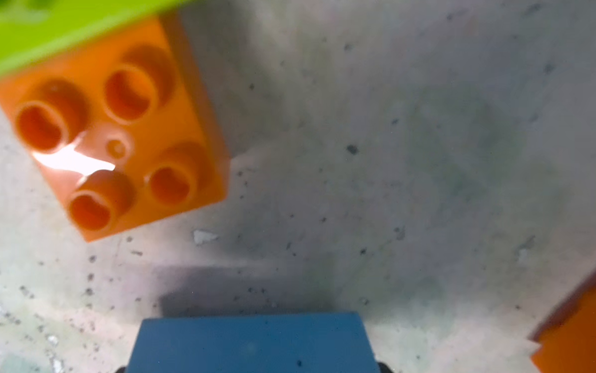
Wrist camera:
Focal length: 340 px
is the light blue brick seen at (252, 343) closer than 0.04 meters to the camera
no
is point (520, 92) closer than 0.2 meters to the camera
yes
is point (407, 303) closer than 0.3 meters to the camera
yes
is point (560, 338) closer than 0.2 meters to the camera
yes
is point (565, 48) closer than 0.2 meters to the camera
yes
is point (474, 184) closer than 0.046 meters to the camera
no
